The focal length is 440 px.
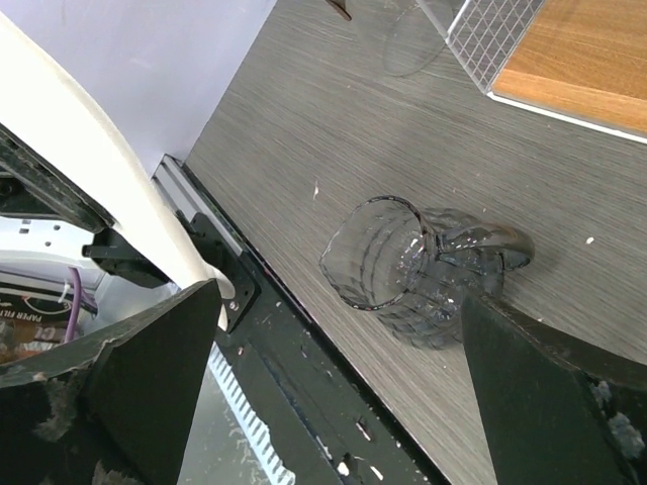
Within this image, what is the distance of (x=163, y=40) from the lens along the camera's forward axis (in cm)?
67.1

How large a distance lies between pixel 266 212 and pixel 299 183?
5.9 centimetres

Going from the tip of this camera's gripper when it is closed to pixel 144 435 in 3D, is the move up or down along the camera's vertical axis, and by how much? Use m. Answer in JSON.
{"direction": "down", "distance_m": 0.025}

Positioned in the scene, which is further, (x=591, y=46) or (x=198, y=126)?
(x=198, y=126)

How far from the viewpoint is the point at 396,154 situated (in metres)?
0.42

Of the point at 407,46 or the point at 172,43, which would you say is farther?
the point at 172,43

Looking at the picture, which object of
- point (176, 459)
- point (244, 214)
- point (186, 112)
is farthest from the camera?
point (186, 112)

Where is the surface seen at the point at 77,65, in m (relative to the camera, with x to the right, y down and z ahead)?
(-0.348, -0.251, 0.632)

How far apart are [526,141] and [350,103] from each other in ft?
0.70

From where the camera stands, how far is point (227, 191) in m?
0.61

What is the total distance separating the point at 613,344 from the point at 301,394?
0.872 ft

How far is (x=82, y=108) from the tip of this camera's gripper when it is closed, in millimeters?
121

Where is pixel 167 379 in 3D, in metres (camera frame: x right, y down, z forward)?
(-0.039, 0.034, 0.110)

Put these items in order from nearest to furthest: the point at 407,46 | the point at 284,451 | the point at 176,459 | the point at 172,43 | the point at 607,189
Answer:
the point at 176,459, the point at 607,189, the point at 284,451, the point at 407,46, the point at 172,43

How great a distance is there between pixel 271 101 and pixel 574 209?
42.7cm

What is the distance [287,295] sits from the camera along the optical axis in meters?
0.47

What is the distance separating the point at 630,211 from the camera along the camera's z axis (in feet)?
0.88

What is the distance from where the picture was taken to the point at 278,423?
16.55 inches

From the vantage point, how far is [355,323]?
0.40 metres

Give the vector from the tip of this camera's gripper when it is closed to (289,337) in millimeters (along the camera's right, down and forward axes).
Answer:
(-38, 80, 297)

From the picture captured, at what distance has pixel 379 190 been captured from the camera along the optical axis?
420mm

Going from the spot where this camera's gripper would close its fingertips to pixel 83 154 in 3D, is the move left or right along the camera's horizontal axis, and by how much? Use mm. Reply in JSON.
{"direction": "left", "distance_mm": 96}

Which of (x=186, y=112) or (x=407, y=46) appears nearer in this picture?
(x=407, y=46)

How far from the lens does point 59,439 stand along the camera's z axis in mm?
69

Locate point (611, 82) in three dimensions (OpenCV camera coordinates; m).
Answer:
(0.197, -0.110, 0.287)

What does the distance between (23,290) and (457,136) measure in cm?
79.0

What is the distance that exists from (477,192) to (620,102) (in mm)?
113
